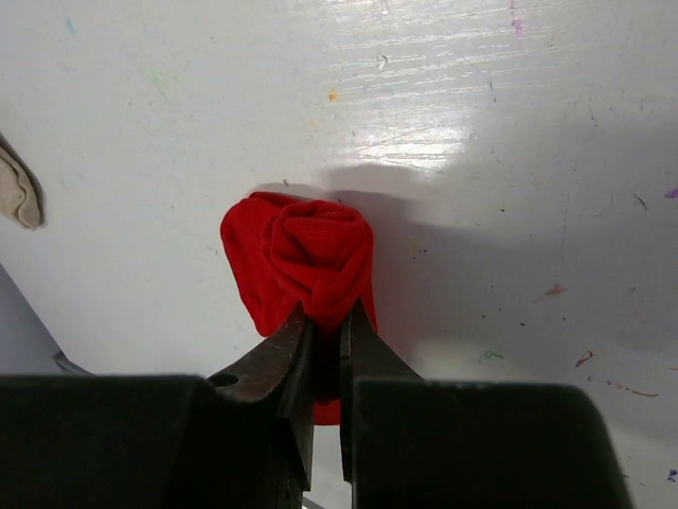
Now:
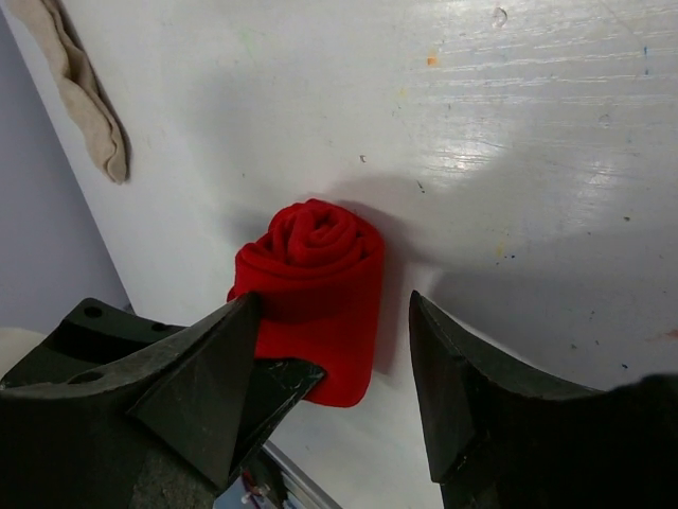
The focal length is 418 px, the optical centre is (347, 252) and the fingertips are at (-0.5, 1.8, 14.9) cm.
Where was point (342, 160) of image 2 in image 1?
[267, 186]
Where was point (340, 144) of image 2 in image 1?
[263, 172]
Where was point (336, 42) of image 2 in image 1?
[246, 84]
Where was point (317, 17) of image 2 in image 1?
[224, 62]
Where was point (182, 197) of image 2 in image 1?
[110, 235]
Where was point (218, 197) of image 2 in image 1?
[150, 231]
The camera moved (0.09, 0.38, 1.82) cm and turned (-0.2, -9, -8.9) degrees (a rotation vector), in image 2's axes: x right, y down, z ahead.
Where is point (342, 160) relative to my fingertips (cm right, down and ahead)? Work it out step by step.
Same point in image 1: (267, 186)
Lens distortion: small
Corrected for the turn = (267, 186) rotated by (0.2, 9, 8.9) degrees = (344, 179)
Disparity in y = 179 - 160 = 19 px
Pixels from centre = 179 - 252 = -73 px
Depth = (focal length * move down - pixels from centre * move ahead) / disparity = (418 * 0.38 - (-73) * 1.82) / 19 = (158.84 - (-132.86)) / 19 = 291.7 / 19 = 15.4 cm
Right of the camera = (x - centre x) * depth / focal length = (342 - 347) * 15.4 / 418 = -0.2 cm
Down from the camera = (y - centre y) * depth / focal length = (160 - 252) * 15.4 / 418 = -3.4 cm
Offset = (right, down, depth) - fingertips = (-0.2, -3.4, 15.4) - (-0.5, 1.8, 14.9) = (0.3, -5.2, 0.5) cm
Is that point where the fingertips would close? no
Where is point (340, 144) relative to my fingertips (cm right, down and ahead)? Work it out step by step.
Same point in image 1: (263, 172)
Lens distortion: small
Corrected for the turn = (263, 172) rotated by (0.2, 9, 8.9) degrees = (343, 165)
Disparity in y = 165 - 144 = 21 px
Pixels from centre = 165 - 252 = -87 px
Depth = (focal length * move down - pixels from centre * move ahead) / disparity = (418 * 0.38 - (-87) * 1.82) / 21 = (158.84 - (-158.34)) / 21 = 317.18 / 21 = 15.1 cm
Right of the camera = (x - centre x) * depth / focal length = (340 - 347) * 15.1 / 418 = -0.3 cm
Down from the camera = (y - centre y) * depth / focal length = (144 - 252) * 15.1 / 418 = -3.9 cm
Offset = (right, down, depth) - fingertips = (-0.3, -3.9, 15.1) - (-0.5, 1.8, 14.9) = (0.2, -5.7, 0.2) cm
Is that point where the fingertips would close? no
